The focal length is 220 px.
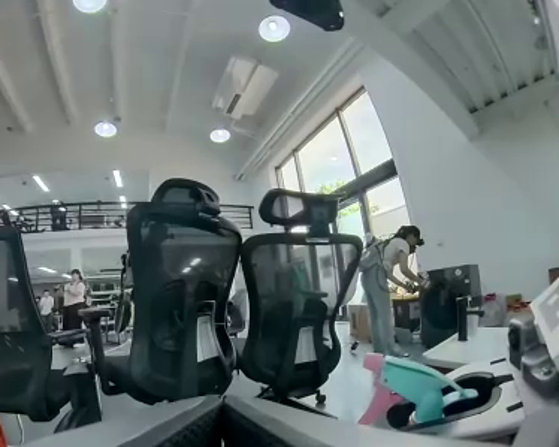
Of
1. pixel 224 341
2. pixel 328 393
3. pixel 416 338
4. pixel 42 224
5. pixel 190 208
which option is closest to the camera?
pixel 190 208

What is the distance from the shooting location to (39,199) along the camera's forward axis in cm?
398.9

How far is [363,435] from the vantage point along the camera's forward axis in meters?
0.062

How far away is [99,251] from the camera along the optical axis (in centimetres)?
406.9

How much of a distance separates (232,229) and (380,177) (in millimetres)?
3572

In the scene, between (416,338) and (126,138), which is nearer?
(416,338)

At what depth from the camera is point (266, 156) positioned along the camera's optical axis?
5.760 metres

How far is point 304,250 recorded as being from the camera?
0.851m

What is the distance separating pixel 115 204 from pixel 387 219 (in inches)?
229.78

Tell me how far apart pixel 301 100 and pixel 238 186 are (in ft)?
9.710

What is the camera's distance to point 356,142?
4.341m

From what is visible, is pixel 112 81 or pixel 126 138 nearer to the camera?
pixel 112 81

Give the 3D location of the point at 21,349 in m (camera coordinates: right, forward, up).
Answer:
(-0.750, 0.316, -0.331)

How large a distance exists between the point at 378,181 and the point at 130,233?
4.057 metres

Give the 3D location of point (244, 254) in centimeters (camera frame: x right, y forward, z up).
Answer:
(-12.1, 78.9, -10.9)

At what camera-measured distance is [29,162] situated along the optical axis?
3.712 m

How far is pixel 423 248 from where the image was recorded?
10.184 ft

